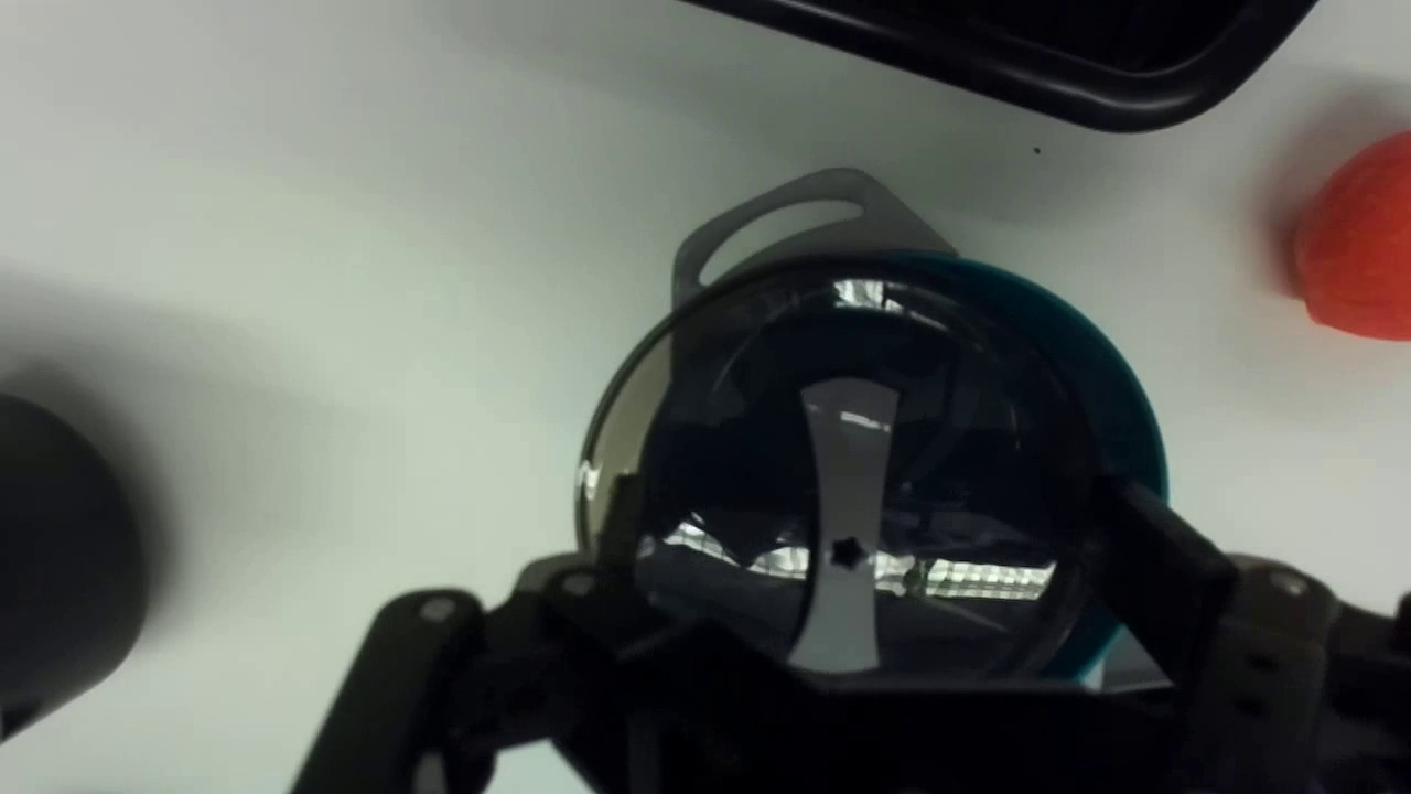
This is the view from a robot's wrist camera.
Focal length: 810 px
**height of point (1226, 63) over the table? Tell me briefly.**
It's 1.0 in up.

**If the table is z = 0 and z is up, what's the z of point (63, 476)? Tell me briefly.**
It's 1.2 in up.

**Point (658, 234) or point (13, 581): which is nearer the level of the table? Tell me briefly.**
It's point (658, 234).

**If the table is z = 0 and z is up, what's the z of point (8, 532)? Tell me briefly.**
Its height is 2.3 in.

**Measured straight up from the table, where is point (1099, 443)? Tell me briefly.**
Its height is 3.0 in.

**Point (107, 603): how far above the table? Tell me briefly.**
Its height is 1.4 in.

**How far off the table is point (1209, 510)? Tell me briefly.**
Its height is 0.0 in.

